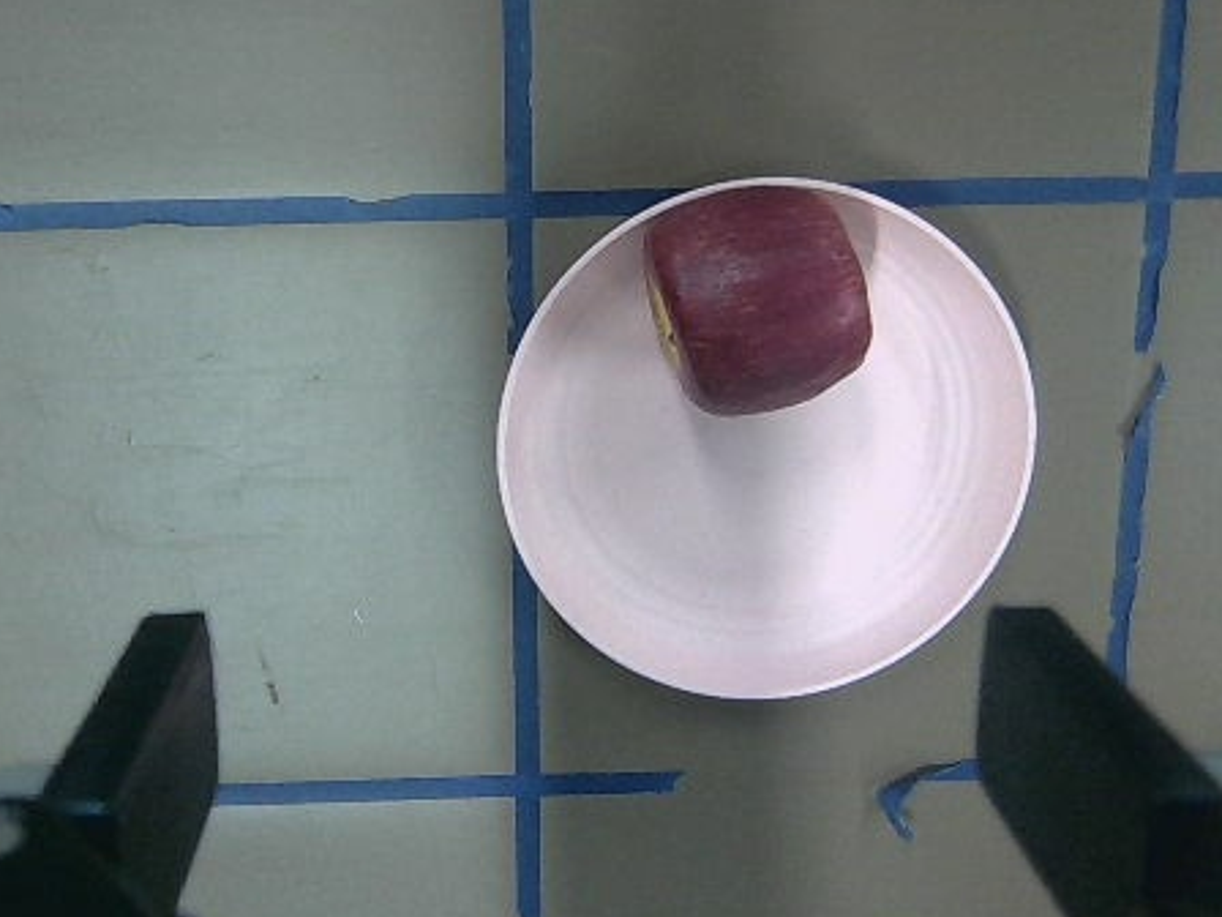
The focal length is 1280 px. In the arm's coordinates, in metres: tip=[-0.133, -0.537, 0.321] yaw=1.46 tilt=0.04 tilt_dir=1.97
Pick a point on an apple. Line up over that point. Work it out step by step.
Apple: pixel (756, 279)
Spot straight below the gripper: (522, 274)
Error right in the image ≈ 0.073 m
Error up in the image ≈ 0.008 m
Image right, in the arm's axes = (cos(yaw), sin(yaw)) = (cos(1.46), sin(1.46)) = (0.111, 0.994)
Image up, in the arm's axes = (-sin(yaw), cos(yaw)) = (-0.994, 0.111)
Move = error right · image right + error up · image up = 0.073 · (0.111, 0.994) + 0.008 · (-0.994, 0.111) = (0.000, 0.073) m
Target = tip + move = (-0.133, -0.537) + (0.000, 0.073) = (-0.133, -0.464) m
Distance to move = √(0.000² + 0.073²) = 0.073 m
Lined up to begin with (within 0.02 m)? 0.073 ≥ 0.02, so no
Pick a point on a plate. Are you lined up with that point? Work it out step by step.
Plate: pixel (767, 555)
Spot straight below the gripper: (522, 274)
Error right in the image ≈ 0.095 m
Error up in the image ≈ -0.112 m
Image right, in the arm's axes = (cos(yaw), sin(yaw)) = (cos(1.46), sin(1.46)) = (0.111, 0.994)
Image up, in the arm's axes = (-sin(yaw), cos(yaw)) = (-0.994, 0.111)
Move = error right · image right + error up · image up = 0.095 · (0.111, 0.994) + (-0.112) · (-0.994, 0.111) = (0.122, 0.082) m
Target = tip + move = (-0.133, -0.537) + (0.122, 0.082) = (-0.011, -0.455) m
Distance to move = √(0.122² + 0.082²) = 0.147 m
Lined up (within 0.02 m)? 0.147 ≥ 0.02, so no
